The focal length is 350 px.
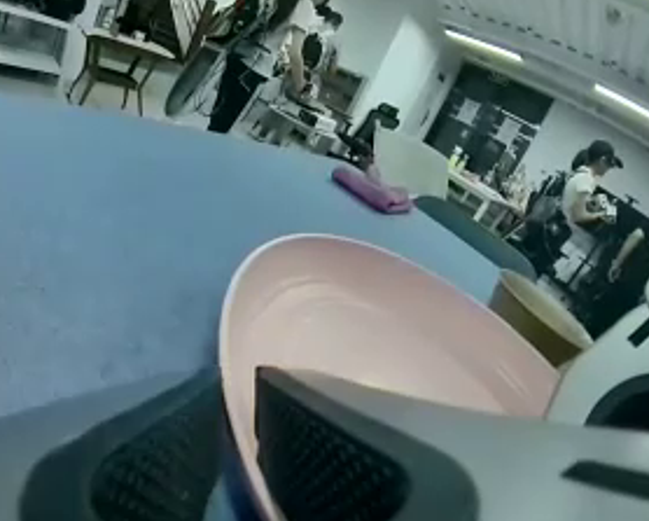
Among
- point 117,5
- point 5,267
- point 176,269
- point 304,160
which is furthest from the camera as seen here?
point 117,5

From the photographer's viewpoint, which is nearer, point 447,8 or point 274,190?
point 274,190

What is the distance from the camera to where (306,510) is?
90 millimetres

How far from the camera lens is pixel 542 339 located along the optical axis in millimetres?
297

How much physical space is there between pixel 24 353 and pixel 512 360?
0.276 metres

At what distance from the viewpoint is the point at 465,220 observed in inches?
27.15

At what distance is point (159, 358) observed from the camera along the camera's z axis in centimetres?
13.9

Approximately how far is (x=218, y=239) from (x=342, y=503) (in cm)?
19.2

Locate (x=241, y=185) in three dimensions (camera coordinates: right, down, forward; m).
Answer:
(-0.082, -0.074, 0.341)

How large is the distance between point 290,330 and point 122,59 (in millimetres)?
3160

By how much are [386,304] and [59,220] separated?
22.3 cm

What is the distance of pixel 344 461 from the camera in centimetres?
7.9

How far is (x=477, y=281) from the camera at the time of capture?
468 mm

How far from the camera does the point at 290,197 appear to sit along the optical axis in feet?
1.257

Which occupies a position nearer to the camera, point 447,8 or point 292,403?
point 292,403

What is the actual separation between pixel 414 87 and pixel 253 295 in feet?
16.434

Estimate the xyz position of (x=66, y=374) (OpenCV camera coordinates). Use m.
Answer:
(-0.090, 0.046, 0.106)

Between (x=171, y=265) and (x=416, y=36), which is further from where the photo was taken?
(x=416, y=36)

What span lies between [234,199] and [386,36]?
4.529 metres

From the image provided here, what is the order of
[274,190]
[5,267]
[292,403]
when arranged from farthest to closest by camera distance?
[274,190] > [5,267] > [292,403]

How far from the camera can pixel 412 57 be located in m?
4.129

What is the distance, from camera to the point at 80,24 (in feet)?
6.757

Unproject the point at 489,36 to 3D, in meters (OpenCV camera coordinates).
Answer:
(2.167, -2.603, 3.775)
